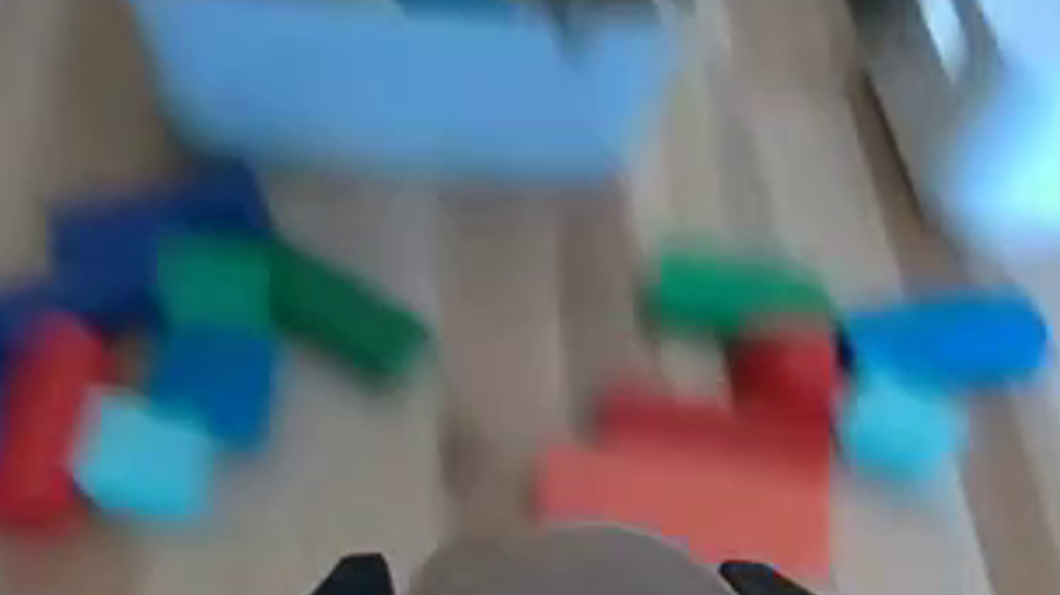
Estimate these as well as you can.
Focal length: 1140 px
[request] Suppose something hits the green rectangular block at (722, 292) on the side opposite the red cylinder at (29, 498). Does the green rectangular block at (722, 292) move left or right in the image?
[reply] Left.
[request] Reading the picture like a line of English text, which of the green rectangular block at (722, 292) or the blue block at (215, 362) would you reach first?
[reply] The blue block.
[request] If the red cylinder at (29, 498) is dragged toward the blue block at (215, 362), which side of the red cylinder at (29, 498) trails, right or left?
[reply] Left.
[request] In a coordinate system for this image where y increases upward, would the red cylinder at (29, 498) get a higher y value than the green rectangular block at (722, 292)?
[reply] No.
